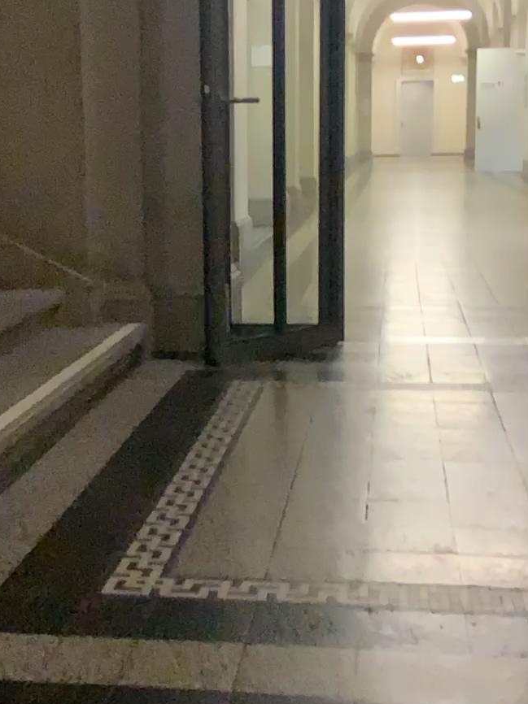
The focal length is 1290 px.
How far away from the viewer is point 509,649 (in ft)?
7.60

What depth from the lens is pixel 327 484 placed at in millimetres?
3362

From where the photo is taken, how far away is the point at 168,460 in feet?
11.8

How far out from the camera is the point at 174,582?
2.65 metres

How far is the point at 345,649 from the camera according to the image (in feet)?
7.60

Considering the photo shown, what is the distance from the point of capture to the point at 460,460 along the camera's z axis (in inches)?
141
